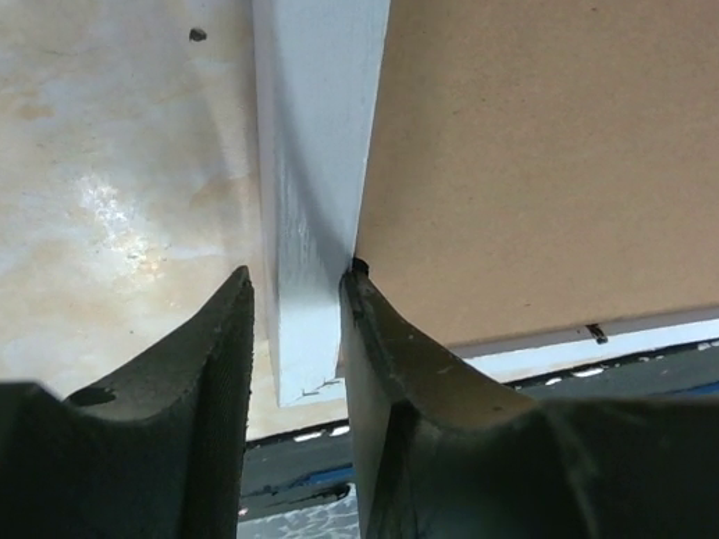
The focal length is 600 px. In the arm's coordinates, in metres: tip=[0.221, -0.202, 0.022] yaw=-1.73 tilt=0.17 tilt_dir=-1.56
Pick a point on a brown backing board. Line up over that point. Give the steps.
Brown backing board: at (622, 171)
Where the gripper would land: (299, 283)
Error right in the picture: about 0.085 m
Error up in the picture: about 0.017 m
Picture right, in the arm's axes = (cos(yaw), sin(yaw)) = (cos(-1.73), sin(-1.73)) = (-0.159, -0.987)
Picture up, in the arm's axes = (-sin(yaw), cos(yaw)) = (0.987, -0.159)
Move = error right * picture right + error up * picture up = 0.085 * (-0.159, -0.987) + 0.017 * (0.987, -0.159) = (0.003, -0.087) m
Goal = tip + move = (0.221, -0.202) + (0.003, -0.087) = (0.224, -0.289) m
Distance to move = sqrt(0.003^2 + (-0.087)^2) = 0.087 m
Lined up already (within 0.02 m)? 0.087 >= 0.02, so no
